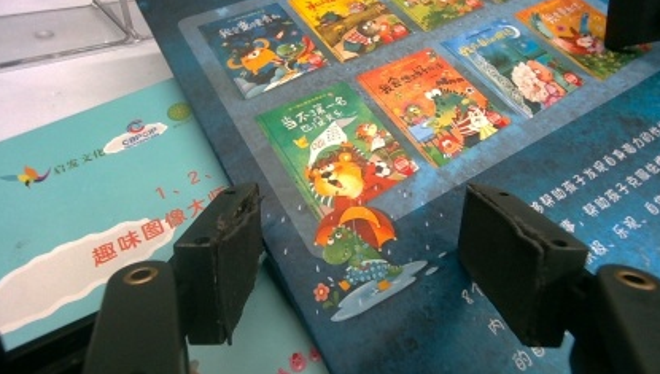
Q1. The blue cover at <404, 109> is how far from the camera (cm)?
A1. 17.1 centimeters

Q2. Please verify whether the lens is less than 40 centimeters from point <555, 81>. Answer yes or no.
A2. Yes

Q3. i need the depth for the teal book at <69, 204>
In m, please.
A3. 0.134 meters

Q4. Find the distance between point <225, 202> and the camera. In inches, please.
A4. 3.6 inches

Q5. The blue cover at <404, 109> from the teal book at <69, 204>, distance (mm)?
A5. 151 millimeters

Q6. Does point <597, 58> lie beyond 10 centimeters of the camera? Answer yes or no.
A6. Yes

